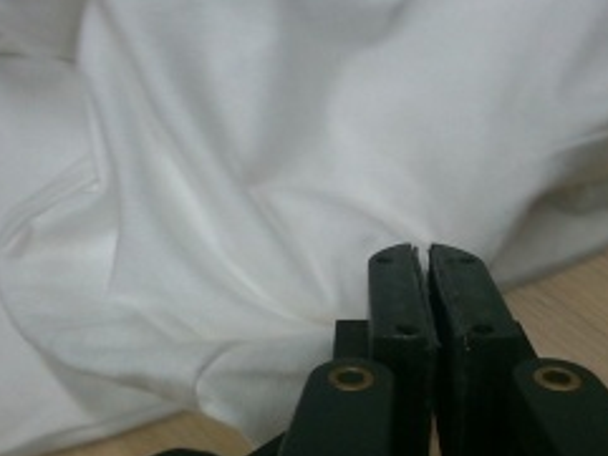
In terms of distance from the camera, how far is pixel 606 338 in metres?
0.116

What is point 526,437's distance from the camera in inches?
2.44

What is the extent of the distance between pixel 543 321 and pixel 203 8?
117 millimetres

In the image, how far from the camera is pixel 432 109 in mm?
125

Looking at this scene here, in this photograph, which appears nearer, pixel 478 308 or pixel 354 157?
pixel 478 308

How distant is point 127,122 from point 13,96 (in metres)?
0.055

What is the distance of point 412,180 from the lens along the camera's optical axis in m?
0.119

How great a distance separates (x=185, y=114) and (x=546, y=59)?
8.2cm

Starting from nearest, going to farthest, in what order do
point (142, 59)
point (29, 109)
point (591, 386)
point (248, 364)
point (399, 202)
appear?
point (591, 386), point (248, 364), point (399, 202), point (142, 59), point (29, 109)

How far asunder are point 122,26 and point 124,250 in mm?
62

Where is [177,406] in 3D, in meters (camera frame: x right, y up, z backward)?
(-0.023, -0.033, -0.102)

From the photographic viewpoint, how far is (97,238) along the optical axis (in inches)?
5.10

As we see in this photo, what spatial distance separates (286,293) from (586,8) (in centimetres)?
9.5

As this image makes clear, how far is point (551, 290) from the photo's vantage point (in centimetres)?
11.7

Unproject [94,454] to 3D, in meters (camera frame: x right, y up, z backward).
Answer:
(-0.040, -0.044, -0.110)

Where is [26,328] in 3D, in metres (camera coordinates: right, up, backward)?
(-0.053, -0.020, -0.112)

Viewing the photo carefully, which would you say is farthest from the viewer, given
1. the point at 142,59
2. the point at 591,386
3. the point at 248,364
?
the point at 142,59

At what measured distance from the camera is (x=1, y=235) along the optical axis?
13.1cm

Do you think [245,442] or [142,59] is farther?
[142,59]

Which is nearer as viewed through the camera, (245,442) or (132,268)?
(245,442)

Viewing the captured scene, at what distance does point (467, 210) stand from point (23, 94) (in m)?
0.134

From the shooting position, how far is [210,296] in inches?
4.30

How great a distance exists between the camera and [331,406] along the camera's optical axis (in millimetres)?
64
